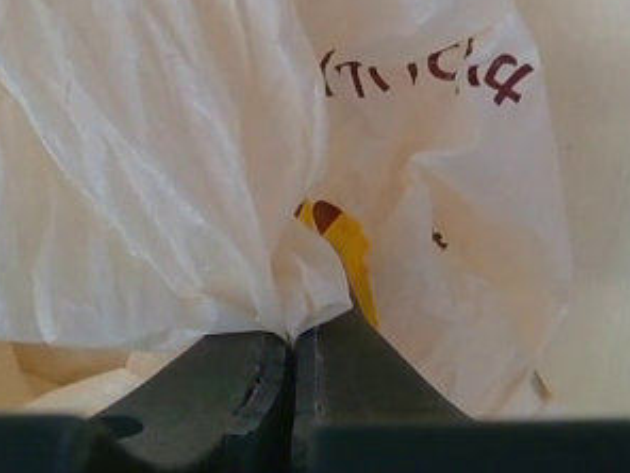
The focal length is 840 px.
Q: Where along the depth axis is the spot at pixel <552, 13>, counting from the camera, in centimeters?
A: 19.0 cm
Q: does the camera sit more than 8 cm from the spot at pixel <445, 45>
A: yes
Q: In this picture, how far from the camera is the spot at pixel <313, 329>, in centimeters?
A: 10.5 cm
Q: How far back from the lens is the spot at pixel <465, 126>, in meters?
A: 0.158 m
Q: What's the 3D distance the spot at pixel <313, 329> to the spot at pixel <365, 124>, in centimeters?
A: 6.3 cm
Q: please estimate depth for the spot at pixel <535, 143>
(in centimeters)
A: 16.0 cm
